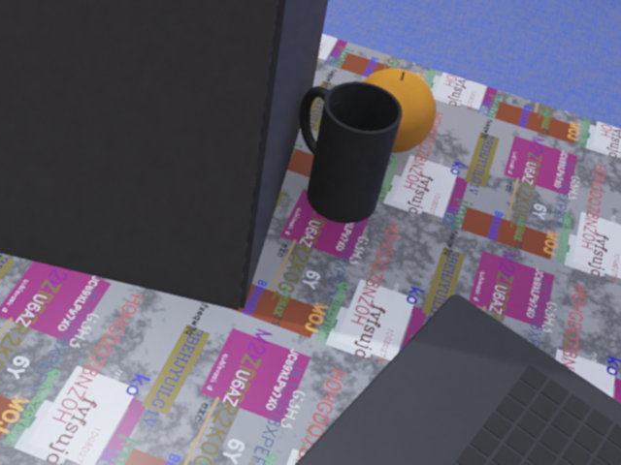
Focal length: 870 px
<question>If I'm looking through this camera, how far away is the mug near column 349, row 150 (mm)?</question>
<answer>Approx. 713 mm.</answer>
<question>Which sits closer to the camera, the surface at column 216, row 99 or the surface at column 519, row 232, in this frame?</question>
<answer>The surface at column 216, row 99.</answer>
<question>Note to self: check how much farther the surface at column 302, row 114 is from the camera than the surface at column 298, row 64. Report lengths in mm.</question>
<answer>Approx. 122 mm.</answer>
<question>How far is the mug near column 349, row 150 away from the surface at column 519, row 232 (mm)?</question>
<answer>Approx. 194 mm.</answer>
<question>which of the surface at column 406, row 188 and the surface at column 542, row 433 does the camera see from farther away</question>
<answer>The surface at column 406, row 188.</answer>
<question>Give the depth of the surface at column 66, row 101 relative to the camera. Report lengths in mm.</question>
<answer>Approx. 568 mm.</answer>
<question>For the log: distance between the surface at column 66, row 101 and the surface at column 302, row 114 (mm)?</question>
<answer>Approx. 265 mm.</answer>
